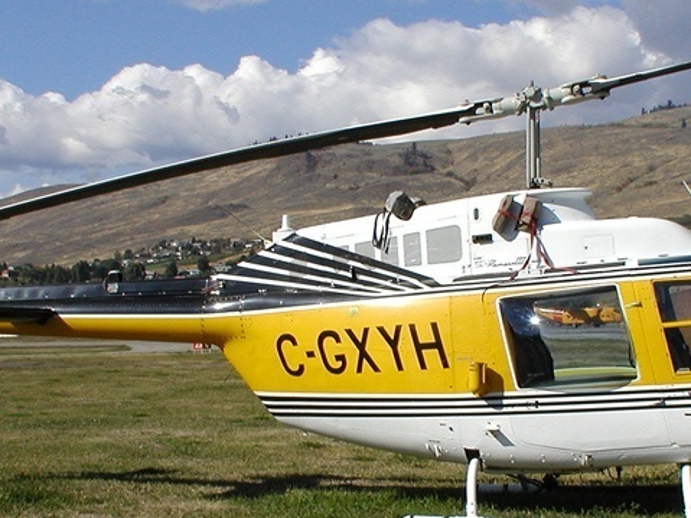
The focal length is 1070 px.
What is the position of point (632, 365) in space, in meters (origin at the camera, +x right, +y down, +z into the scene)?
(2.45, 0.91, 9.02)

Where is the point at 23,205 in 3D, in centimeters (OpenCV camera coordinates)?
(-287, -48, 980)

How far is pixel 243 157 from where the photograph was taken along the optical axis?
30.2 feet

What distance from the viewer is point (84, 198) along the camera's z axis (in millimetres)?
10241

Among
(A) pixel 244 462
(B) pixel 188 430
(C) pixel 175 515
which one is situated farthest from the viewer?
(B) pixel 188 430

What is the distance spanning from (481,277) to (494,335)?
26.2 inches

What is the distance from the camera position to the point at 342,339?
10283mm

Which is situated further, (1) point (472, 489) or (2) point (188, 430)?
(2) point (188, 430)

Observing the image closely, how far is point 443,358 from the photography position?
970cm

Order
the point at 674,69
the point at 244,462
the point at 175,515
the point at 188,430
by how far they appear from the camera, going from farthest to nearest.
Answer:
the point at 188,430 > the point at 244,462 > the point at 175,515 > the point at 674,69

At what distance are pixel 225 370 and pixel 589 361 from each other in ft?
87.1

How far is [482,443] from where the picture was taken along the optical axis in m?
9.56

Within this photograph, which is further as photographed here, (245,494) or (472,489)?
(245,494)

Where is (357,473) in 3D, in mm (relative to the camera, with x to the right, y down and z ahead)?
(140, 2491, 12434)

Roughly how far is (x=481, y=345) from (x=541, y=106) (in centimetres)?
218

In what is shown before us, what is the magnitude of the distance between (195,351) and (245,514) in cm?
4468

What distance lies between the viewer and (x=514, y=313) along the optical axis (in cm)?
948

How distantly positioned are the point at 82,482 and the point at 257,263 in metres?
3.22

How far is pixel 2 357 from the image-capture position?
51.2 metres

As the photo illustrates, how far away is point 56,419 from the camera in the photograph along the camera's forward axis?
19.8 metres

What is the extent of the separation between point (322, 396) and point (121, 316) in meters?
2.63

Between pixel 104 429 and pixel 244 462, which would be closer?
pixel 244 462

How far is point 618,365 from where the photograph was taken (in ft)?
29.9
